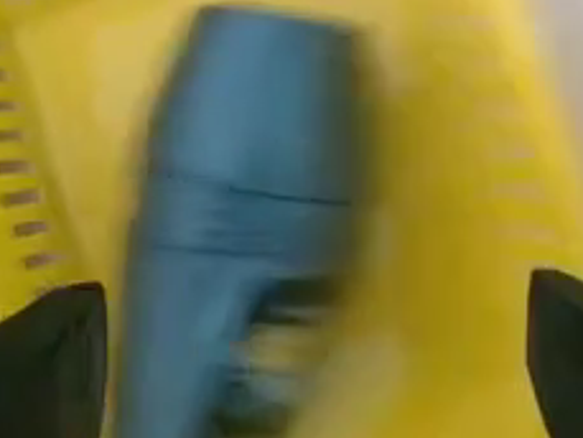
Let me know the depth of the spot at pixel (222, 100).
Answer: Roughly 5.5 in.
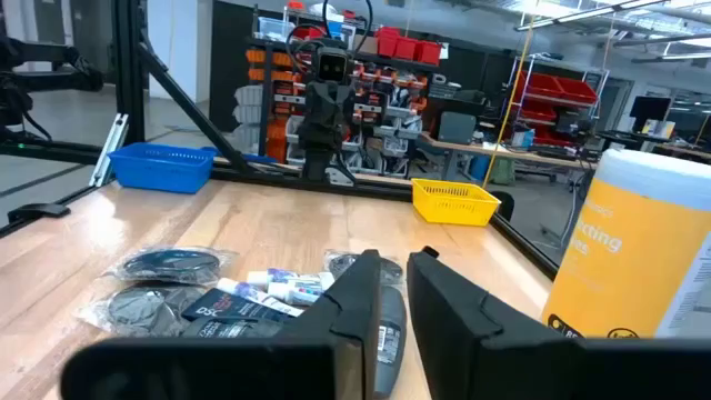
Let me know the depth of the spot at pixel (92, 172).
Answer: Roughly 25.5 in.
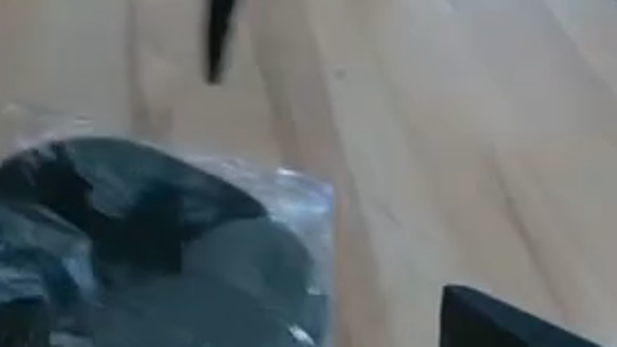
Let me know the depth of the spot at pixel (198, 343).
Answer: Roughly 6.8 in.
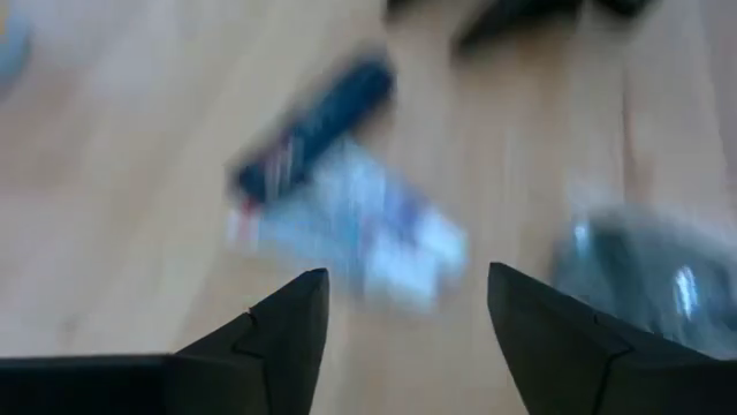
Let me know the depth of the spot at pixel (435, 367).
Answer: Roughly 6.2 in.
